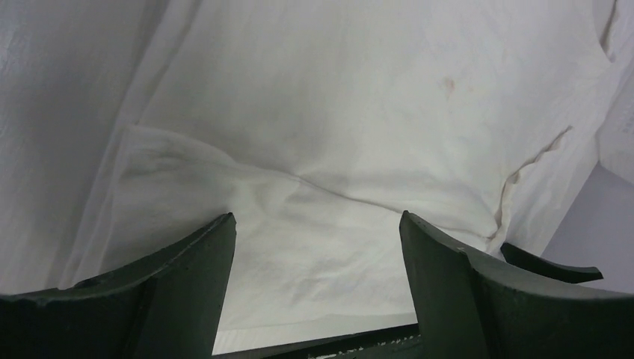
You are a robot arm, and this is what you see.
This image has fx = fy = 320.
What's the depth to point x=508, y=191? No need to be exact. Point x=508, y=191 lies at roughly 38 centimetres from the camera.
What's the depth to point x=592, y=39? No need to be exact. Point x=592, y=39 lies at roughly 35 centimetres from the camera.
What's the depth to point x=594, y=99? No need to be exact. Point x=594, y=99 lies at roughly 45 centimetres from the camera.
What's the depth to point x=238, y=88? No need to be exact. Point x=238, y=88 lies at roughly 13 centimetres from the camera.
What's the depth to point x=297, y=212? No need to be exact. Point x=297, y=212 lies at roughly 18 centimetres from the camera.
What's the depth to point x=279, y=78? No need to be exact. Point x=279, y=78 lies at roughly 14 centimetres from the camera.
